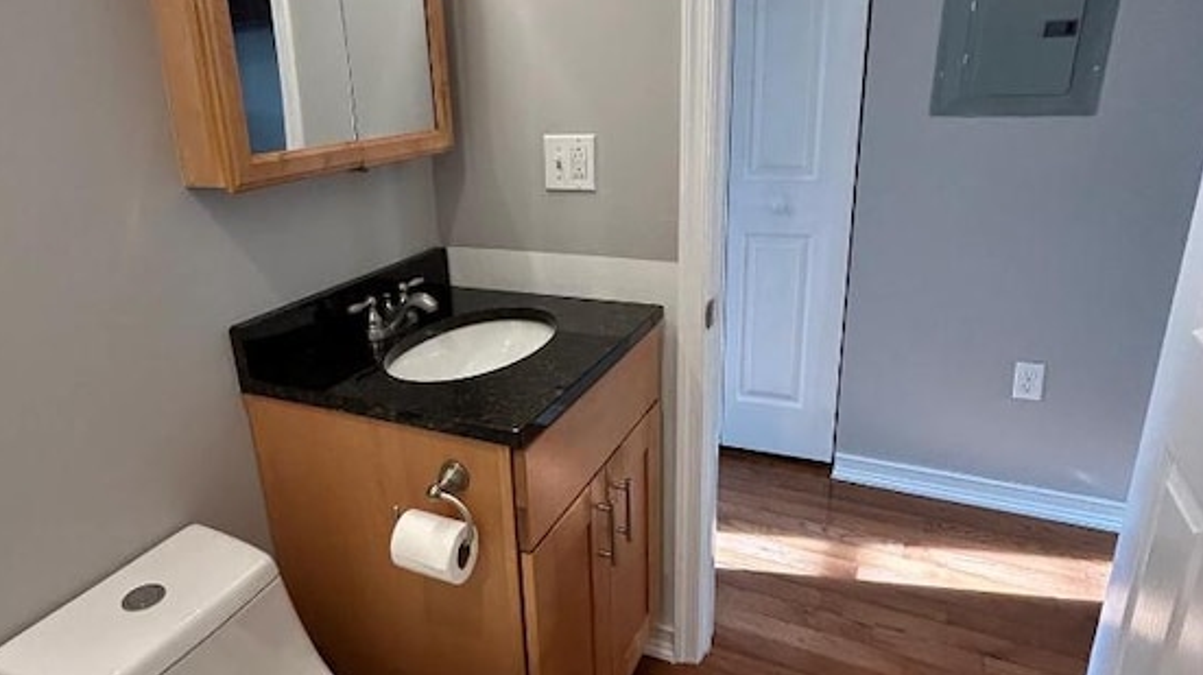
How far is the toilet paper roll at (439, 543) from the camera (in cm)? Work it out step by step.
Edges: (390, 536), (477, 556)
Actual span ≈ 12.7 cm
Span in the image = sqrt((477 - 390)^2 + (556 - 536)^2) = 89 px
Focal length ≈ 760 px
Distance from the camera = focal length * actual span / span in the image = 760 * 12.7 / 89 = 108.4 cm
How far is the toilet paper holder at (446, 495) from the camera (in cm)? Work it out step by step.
Edges: (450, 459), (450, 515)
Actual span ≈ 8.4 cm
Span in the image = 515 - 459 = 56 px
Distance from the camera = focal length * actual span / span in the image = 760 * 8.4 / 56 = 114.0 cm
